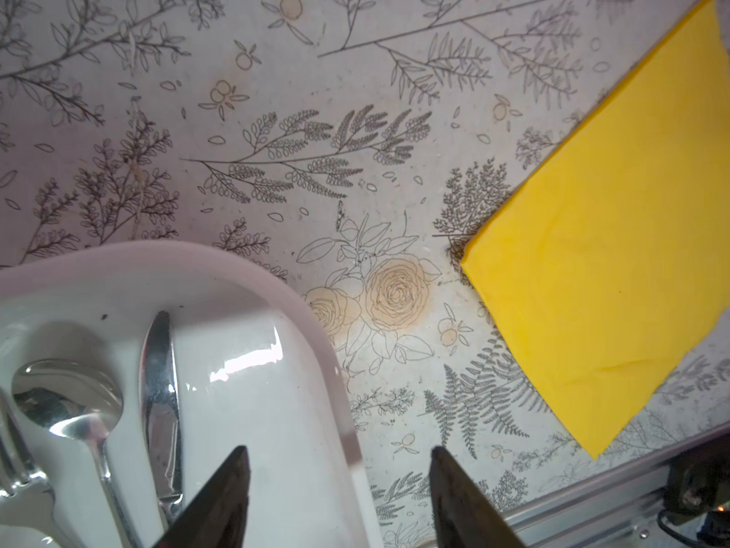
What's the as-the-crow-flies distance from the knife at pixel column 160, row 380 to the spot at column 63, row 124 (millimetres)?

104

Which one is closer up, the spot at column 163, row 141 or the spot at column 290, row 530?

spot at column 163, row 141

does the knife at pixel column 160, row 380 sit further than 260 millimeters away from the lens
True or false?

False.

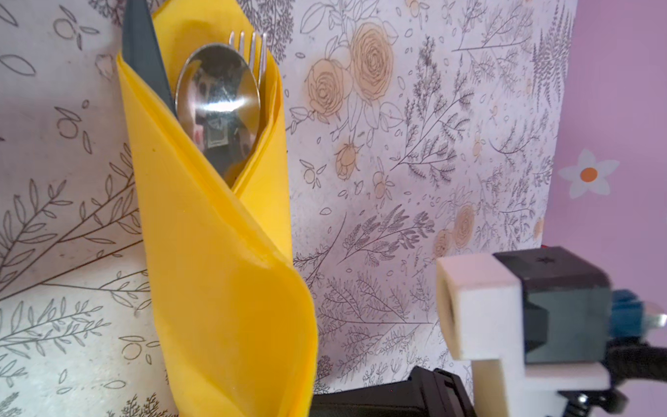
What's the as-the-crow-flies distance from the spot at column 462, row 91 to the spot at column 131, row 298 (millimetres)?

277

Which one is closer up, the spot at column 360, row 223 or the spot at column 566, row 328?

spot at column 566, row 328

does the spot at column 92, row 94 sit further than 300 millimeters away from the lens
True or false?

False.

